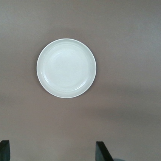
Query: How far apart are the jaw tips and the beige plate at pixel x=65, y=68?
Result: 37.0 cm
